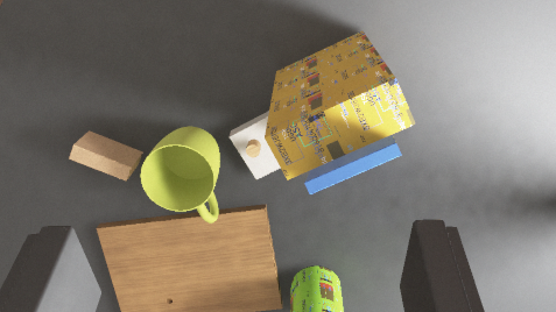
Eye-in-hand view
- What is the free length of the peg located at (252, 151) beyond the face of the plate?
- 1.7cm
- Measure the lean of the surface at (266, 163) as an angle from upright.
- 90°
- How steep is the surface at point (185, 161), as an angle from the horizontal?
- 0°
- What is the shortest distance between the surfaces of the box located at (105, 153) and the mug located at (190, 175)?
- 1.9cm
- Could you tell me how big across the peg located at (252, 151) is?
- 1.6cm
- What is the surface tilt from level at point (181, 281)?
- 0°
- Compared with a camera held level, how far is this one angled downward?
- 66°
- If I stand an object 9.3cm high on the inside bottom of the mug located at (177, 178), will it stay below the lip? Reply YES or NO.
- NO
